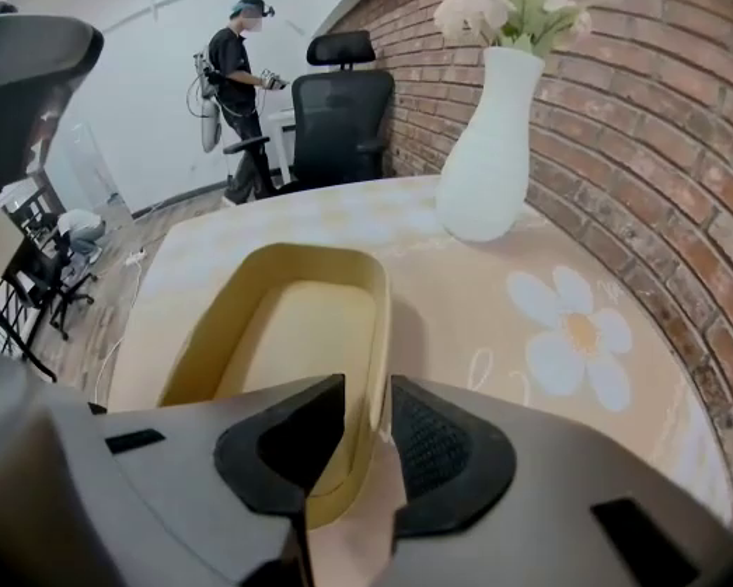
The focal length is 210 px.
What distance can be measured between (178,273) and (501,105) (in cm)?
38.6

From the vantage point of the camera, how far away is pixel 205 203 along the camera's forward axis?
1834mm

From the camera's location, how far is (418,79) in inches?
22.14

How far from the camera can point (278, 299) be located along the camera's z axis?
0.540 feet

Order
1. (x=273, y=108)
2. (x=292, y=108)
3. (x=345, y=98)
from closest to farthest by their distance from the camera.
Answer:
1. (x=345, y=98)
2. (x=292, y=108)
3. (x=273, y=108)

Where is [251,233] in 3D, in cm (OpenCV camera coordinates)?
(-14.9, -7.6, 24.6)

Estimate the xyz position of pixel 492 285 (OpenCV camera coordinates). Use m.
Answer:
(0.127, -0.007, 0.195)

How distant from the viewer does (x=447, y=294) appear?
0.189 meters

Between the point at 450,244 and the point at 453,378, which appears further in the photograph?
the point at 450,244

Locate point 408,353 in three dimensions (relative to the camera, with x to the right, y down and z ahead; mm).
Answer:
(31, 46, 156)

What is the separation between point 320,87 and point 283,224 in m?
1.034

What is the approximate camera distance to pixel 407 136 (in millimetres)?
781

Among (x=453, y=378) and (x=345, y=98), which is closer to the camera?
(x=453, y=378)

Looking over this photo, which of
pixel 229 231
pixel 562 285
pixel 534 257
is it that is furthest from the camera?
pixel 229 231

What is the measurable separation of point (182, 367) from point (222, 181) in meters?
2.768

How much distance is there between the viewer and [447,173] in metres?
0.207

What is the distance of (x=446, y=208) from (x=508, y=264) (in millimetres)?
97

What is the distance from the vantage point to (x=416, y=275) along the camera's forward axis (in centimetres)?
20.3

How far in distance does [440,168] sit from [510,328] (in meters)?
0.719

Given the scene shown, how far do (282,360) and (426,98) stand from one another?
3.013 ft

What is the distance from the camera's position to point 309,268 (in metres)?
0.168

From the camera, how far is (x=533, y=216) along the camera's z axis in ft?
0.918

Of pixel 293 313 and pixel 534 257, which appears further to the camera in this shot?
pixel 534 257
